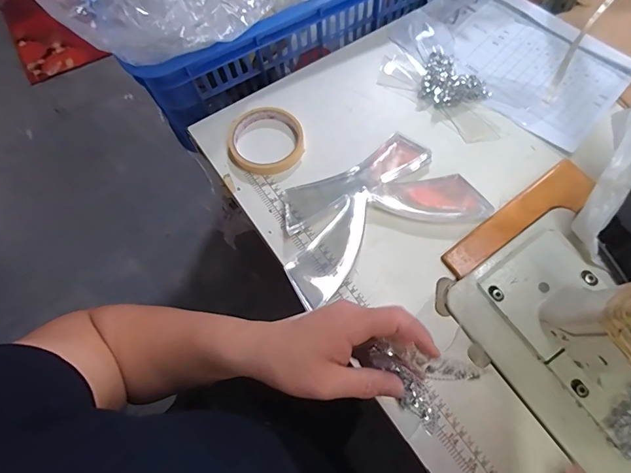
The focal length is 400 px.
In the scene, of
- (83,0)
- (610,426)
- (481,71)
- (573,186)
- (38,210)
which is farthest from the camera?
(38,210)

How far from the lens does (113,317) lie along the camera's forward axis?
367mm

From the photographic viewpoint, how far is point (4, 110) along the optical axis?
4.915 feet

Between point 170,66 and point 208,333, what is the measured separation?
326 mm

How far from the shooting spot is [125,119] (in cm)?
145.1

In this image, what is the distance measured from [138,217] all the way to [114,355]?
106.4 centimetres

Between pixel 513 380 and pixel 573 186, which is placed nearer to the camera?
pixel 513 380

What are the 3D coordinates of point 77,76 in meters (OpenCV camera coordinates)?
(-0.870, -0.590, 1.541)

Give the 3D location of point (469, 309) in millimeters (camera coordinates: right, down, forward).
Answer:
(162, 77, 402)

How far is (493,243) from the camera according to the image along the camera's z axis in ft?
1.384

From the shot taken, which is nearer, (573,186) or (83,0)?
(573,186)

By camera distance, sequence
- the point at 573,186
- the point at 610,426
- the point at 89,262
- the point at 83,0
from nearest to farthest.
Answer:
the point at 610,426
the point at 573,186
the point at 83,0
the point at 89,262

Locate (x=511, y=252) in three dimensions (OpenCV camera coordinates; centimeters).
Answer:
(21.3, 1.7, 41.4)

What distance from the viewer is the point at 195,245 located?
48.77 inches

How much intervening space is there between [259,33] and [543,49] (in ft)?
1.289

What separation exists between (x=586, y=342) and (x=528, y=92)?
1.093 ft

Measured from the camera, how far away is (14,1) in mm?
1650

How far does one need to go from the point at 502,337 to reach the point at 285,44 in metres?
0.465

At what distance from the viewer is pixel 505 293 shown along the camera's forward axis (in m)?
0.393

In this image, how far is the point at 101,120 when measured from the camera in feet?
4.786

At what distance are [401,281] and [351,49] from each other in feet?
1.131

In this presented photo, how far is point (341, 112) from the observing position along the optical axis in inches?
19.77

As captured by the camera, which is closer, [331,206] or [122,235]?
[331,206]
